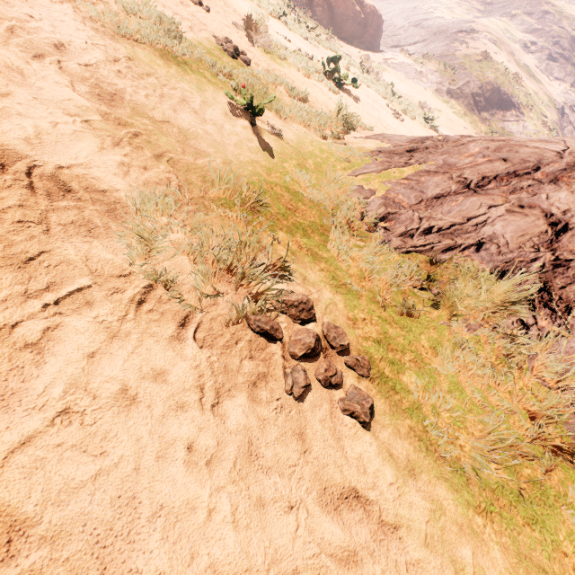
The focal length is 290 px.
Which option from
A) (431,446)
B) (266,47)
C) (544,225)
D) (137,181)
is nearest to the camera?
(431,446)

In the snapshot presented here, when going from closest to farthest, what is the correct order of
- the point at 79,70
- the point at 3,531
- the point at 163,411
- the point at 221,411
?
the point at 3,531
the point at 163,411
the point at 221,411
the point at 79,70

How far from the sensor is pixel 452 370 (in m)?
1.88

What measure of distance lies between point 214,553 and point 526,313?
95.4 inches

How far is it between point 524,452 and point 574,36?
73709mm

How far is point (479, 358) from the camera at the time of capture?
2139 millimetres

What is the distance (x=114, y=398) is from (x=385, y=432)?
125cm

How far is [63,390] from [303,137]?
3.69 meters

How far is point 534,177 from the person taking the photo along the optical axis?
2699 millimetres

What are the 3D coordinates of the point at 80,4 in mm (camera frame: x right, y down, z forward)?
(-2205, -3018, 3061)

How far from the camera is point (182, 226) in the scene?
1665mm

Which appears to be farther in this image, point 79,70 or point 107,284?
point 79,70

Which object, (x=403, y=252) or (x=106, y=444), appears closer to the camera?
(x=106, y=444)

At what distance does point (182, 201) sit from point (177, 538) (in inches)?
66.8

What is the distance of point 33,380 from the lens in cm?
95

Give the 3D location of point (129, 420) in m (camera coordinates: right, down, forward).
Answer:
(-0.55, 0.47, 1.00)

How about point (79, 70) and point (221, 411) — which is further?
point (79, 70)

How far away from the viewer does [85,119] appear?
1868mm

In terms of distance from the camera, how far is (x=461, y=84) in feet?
88.0

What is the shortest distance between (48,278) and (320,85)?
787 centimetres

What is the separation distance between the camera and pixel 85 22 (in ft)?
9.19

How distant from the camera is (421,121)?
1422cm

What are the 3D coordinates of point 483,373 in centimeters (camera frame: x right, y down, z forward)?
(132, 58, 194)
